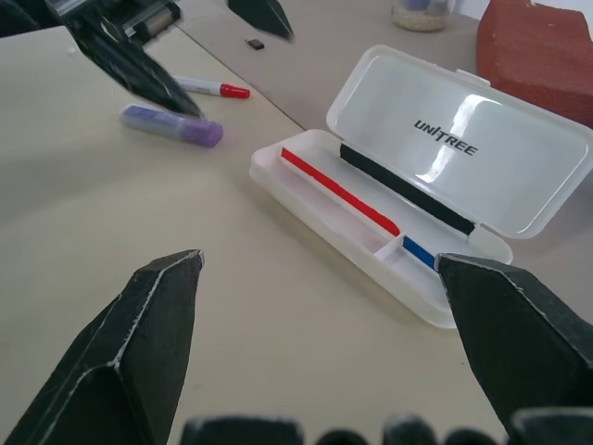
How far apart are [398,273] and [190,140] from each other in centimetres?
22.8

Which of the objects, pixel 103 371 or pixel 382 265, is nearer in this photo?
pixel 103 371

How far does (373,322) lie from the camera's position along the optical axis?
0.226 meters

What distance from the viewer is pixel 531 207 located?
0.243 metres

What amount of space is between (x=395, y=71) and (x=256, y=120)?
14.6 cm

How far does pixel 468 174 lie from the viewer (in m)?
0.267

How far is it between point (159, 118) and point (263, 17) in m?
0.180

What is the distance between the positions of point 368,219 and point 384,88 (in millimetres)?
118

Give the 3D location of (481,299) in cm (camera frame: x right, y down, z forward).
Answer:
(4.1, 1.7, 7.9)

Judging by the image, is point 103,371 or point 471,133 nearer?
point 103,371

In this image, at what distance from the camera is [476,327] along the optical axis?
0.268 ft

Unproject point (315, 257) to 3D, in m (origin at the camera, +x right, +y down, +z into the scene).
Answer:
(0.015, 0.024, 0.258)

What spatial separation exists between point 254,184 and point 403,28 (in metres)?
0.411

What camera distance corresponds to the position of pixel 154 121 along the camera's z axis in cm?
35.4

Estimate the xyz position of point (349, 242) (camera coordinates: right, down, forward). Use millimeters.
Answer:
(40, 14, 260)

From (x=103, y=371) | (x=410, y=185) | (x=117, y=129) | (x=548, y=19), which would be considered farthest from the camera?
(x=548, y=19)

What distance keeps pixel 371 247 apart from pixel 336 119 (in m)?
0.136

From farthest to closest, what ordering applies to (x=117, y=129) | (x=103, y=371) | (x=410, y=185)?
(x=117, y=129)
(x=410, y=185)
(x=103, y=371)

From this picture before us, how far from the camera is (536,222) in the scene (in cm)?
24.1

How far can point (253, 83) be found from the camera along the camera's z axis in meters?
0.432

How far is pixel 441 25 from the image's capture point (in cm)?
54.5

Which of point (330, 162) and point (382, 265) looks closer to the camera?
point (382, 265)

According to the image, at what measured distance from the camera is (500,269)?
0.074 m
